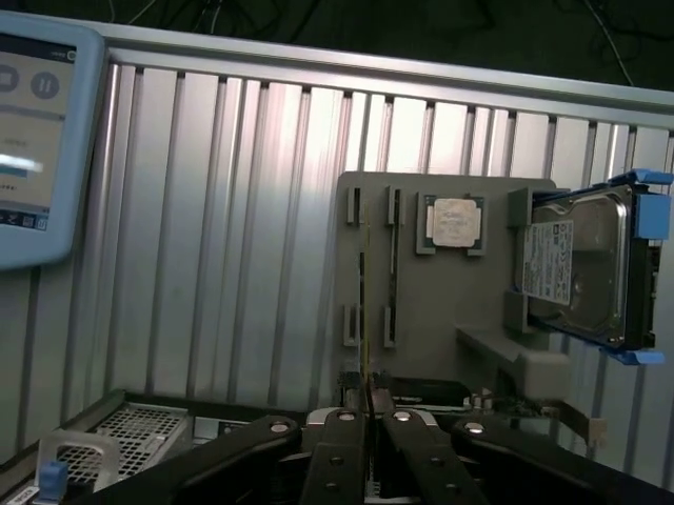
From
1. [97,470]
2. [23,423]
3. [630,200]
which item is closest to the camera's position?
[630,200]

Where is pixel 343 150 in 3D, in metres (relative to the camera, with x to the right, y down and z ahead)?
(0.008, -0.102, 0.395)

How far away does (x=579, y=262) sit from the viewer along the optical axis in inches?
11.27

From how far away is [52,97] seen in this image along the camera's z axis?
35.9cm

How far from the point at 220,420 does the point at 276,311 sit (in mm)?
111

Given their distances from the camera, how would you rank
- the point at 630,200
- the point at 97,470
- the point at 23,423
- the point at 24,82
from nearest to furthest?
1. the point at 630,200
2. the point at 97,470
3. the point at 24,82
4. the point at 23,423

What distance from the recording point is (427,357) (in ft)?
1.280

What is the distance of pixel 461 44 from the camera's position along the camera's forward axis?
1.236 meters

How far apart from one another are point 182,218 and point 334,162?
15.3cm

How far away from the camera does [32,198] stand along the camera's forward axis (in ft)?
1.172

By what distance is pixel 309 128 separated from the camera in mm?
394

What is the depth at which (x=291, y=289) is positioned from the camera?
39.4 centimetres

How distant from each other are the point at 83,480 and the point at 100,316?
16.4cm

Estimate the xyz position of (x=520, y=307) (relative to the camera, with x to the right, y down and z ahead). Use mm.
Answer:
(161, 44, 360)

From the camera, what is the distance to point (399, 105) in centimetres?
39.5

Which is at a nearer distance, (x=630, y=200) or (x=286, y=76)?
(x=630, y=200)

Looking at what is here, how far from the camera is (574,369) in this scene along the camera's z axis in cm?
40.3

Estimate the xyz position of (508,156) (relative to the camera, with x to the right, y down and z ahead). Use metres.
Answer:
(0.166, -0.098, 0.398)

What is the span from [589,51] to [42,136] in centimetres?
147.2

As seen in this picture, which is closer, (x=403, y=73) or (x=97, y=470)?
(x=97, y=470)

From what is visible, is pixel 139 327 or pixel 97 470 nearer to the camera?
pixel 97 470

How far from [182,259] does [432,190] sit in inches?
9.62

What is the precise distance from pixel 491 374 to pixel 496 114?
0.249m
